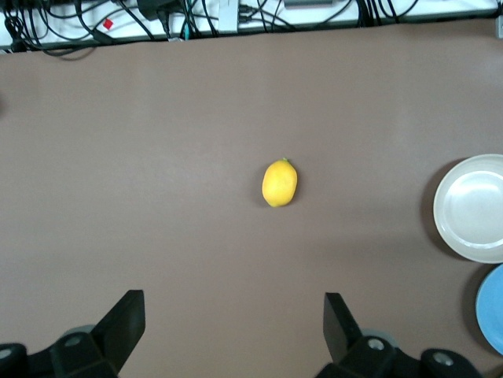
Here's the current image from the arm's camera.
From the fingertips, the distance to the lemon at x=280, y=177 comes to 15.7 inches.
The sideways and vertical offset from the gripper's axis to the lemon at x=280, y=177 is 2.2 inches right and 2.2 inches up.
